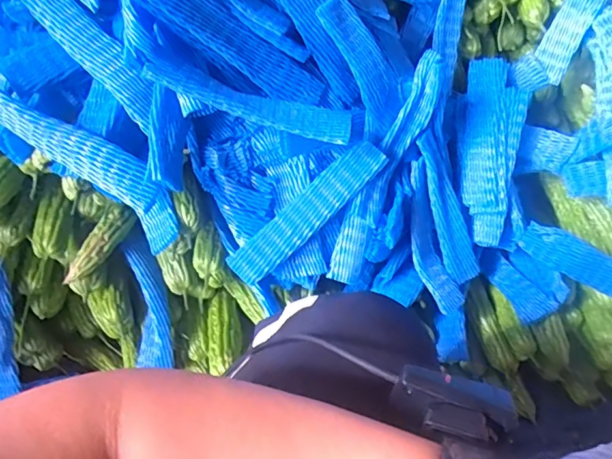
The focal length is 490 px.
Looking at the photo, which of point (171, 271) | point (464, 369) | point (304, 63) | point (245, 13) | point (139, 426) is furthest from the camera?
point (464, 369)

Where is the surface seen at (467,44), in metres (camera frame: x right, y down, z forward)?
(0.275, -0.316, 0.839)

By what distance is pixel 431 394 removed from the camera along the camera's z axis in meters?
0.288

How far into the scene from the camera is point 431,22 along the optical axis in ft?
2.601

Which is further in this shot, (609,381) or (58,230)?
(609,381)

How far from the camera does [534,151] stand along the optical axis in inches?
31.65

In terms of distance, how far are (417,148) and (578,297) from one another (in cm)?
39.2

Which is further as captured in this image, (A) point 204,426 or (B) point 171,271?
(B) point 171,271

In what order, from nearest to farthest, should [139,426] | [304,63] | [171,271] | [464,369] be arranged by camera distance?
[139,426]
[304,63]
[171,271]
[464,369]

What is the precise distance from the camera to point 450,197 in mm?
731

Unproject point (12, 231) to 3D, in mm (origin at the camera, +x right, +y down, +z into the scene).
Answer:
(-406, 2, 683)

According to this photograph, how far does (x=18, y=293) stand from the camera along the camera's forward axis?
73.0 centimetres

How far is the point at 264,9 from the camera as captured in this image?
58.7cm

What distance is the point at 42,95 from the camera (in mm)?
609

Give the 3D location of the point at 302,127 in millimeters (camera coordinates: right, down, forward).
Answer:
(-4, -122, 591)

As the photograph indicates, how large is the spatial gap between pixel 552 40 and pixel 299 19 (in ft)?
1.440

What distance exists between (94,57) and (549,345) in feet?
2.506

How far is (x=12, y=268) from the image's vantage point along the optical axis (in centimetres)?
71.6

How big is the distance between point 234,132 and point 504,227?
0.431m

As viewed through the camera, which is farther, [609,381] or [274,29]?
[609,381]

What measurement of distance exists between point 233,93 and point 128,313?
372mm

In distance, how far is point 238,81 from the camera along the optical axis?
0.642m

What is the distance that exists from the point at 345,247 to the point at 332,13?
29.6 cm
